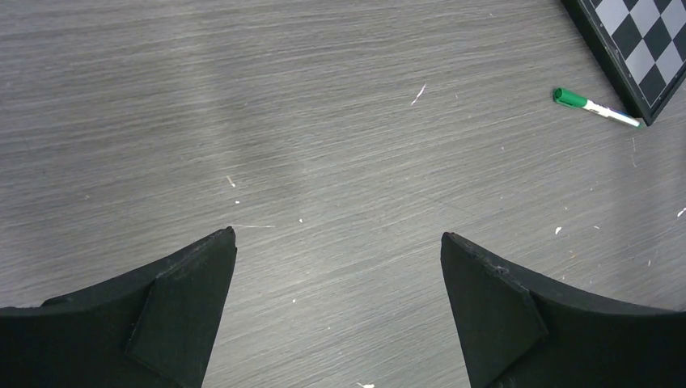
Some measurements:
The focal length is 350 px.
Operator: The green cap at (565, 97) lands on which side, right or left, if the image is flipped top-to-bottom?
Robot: right
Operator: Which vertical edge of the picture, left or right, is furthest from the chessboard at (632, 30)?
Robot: left
